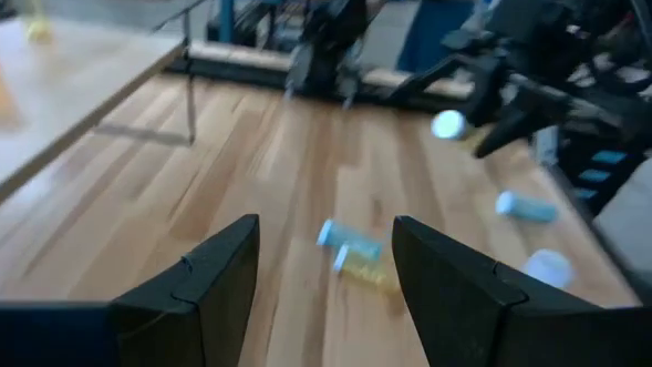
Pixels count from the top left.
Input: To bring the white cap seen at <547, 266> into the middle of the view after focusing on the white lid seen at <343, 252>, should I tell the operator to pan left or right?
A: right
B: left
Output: A: right
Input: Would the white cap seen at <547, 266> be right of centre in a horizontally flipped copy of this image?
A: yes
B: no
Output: B: no
